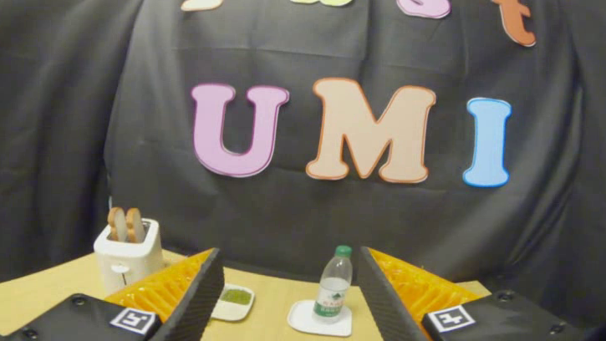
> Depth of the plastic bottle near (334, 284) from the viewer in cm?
49.9cm
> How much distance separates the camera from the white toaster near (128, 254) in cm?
42.7cm
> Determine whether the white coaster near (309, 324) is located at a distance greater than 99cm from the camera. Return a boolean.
false
